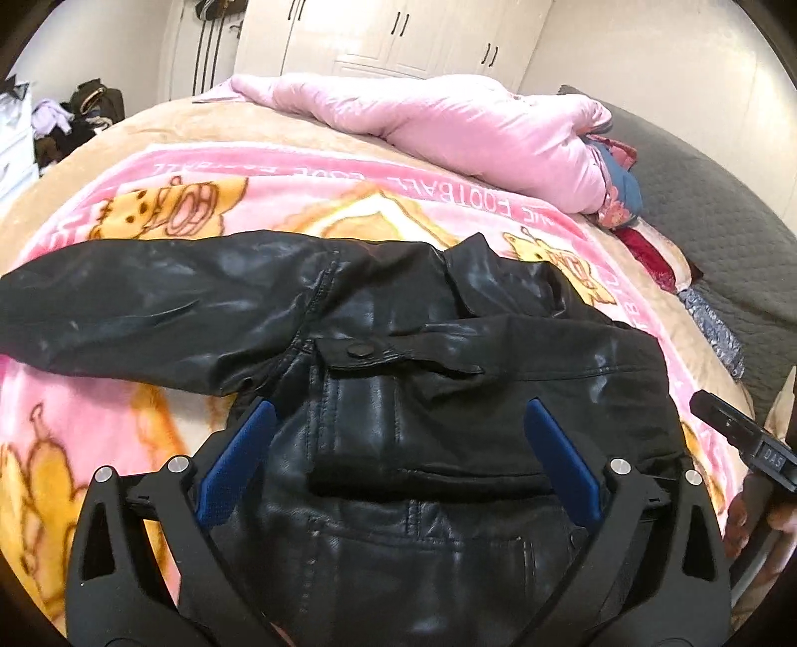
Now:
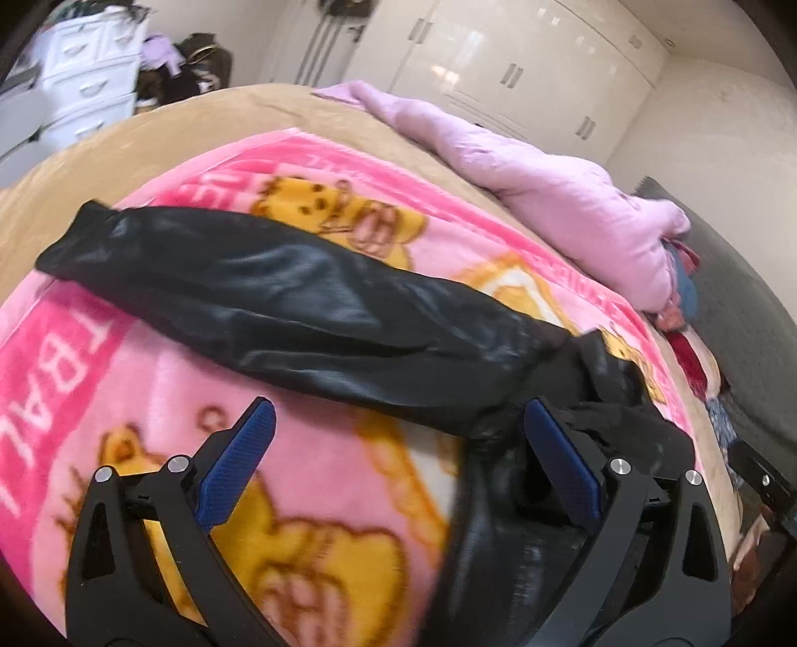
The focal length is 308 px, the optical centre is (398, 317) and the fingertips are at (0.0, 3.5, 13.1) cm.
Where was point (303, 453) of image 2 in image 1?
[92, 428]
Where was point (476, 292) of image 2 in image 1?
[275, 233]
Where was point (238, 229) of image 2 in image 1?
[64, 259]
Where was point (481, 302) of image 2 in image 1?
[280, 242]
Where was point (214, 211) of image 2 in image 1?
[60, 250]
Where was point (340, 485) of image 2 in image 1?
[113, 455]
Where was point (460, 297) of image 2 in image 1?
[253, 244]
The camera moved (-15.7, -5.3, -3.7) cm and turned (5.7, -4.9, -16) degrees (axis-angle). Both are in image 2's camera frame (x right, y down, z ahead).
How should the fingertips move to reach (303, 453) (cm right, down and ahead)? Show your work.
Same point in image 1: (92, 428)
Lens distortion: too large to triangulate
Depth by eye ~ 16.6 cm
Right of the camera ~ -5.7 cm
Down from the camera ~ 8.2 cm
From the fingertips = (right, down, depth) - fingertips = (-5.7, 8.2, 16.6) - (0.0, 3.5, 13.1) = (-5.7, 4.7, 3.5) cm
Would the fingertips close on that exact spot? no
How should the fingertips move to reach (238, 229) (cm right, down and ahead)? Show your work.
Same point in image 1: (64, 259)
Lens distortion: too large to triangulate
Depth by eye ~ 23.5 cm
Right of the camera ~ -13.9 cm
Down from the camera ~ -7.6 cm
From the fingertips = (right, down, depth) - fingertips = (-13.9, -7.6, 23.5) - (0.0, 3.5, 13.1) = (-13.9, -11.1, 10.4) cm
Would the fingertips close on that exact spot? no
